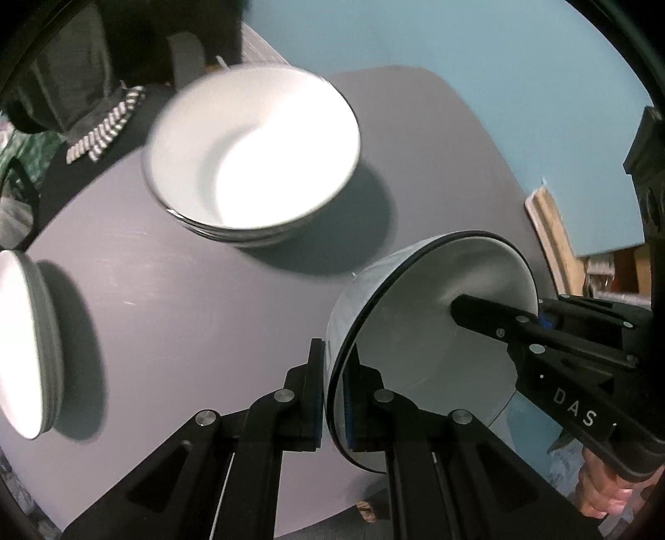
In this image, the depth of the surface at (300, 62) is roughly twenty centimetres.
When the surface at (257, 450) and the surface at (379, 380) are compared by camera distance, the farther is the surface at (379, 380).
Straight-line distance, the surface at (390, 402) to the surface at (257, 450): four centimetres.
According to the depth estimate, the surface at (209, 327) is sixteen centimetres from the camera.
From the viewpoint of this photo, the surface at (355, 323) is eight centimetres away.
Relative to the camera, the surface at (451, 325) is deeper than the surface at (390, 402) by seven centimetres.
